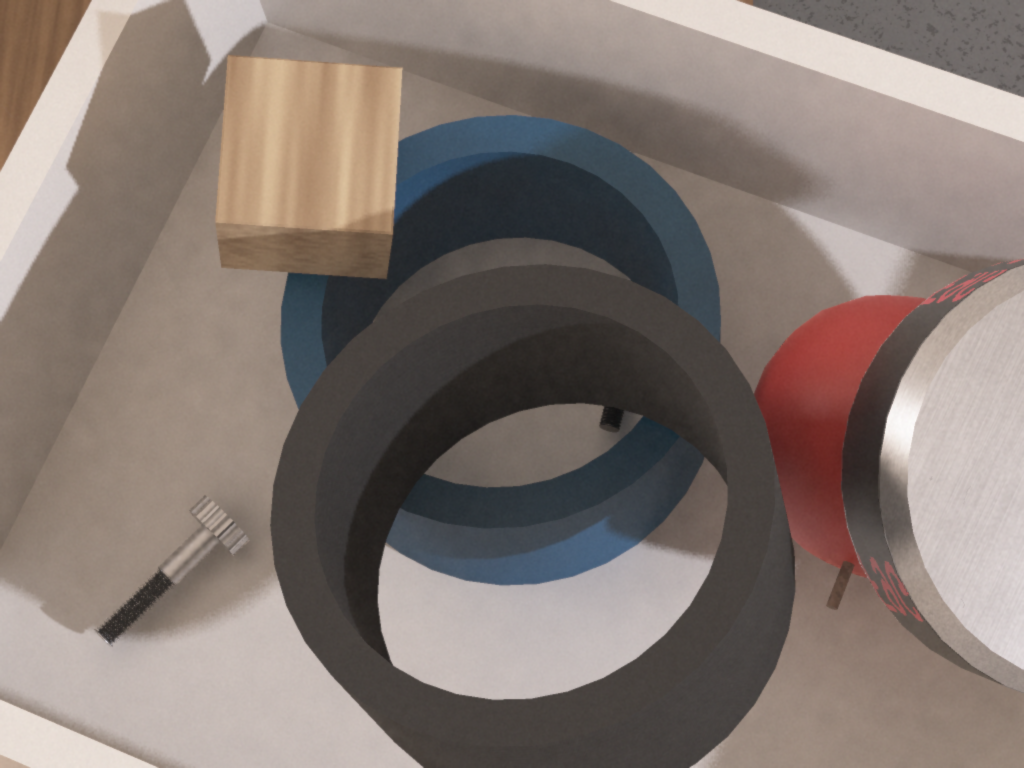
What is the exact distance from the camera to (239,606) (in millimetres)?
508

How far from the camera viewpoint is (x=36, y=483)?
20.54 inches

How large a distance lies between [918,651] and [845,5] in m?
0.163

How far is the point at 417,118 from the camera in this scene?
1.790ft

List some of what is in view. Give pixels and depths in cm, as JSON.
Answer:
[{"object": "bolt", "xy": [178, 564], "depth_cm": 50.2}]

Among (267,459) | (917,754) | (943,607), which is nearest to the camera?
(943,607)

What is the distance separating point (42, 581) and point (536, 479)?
0.115 m

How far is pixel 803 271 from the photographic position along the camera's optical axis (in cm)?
52.5

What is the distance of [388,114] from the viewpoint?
0.454 m

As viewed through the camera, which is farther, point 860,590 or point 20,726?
point 860,590

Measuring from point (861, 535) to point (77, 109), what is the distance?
0.607ft

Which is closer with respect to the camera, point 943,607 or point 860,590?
point 943,607

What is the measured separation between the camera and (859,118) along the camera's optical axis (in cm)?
47.4

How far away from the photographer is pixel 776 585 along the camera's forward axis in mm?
410

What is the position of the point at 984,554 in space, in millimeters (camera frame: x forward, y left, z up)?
(411, -86, -31)

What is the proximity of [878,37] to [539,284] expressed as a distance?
0.549 ft

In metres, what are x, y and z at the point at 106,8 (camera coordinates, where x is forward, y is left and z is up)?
(0.479, 0.086, 0.080)

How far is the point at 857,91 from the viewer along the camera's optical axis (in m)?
0.463
